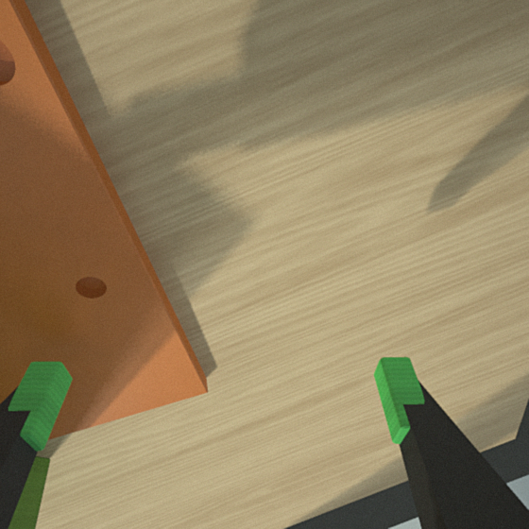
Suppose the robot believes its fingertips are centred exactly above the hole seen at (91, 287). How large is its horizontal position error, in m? 0.045
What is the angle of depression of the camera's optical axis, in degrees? 49
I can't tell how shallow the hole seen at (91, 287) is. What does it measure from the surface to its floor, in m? 0.004
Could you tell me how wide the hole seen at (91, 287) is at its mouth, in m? 0.009
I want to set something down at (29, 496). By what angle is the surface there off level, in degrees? 90
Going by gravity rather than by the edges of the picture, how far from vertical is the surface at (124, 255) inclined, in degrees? 90
